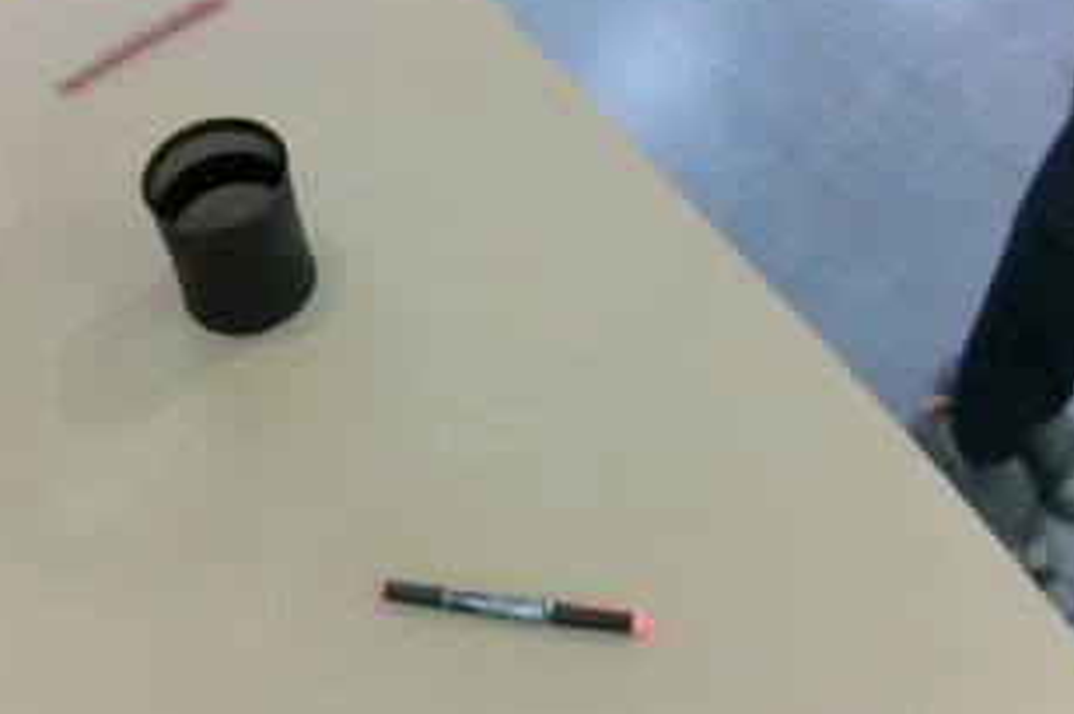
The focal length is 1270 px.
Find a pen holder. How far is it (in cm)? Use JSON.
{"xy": [215, 180], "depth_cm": 70.5}
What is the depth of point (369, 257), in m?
0.752
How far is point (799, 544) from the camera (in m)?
0.639
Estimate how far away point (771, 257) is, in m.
1.862
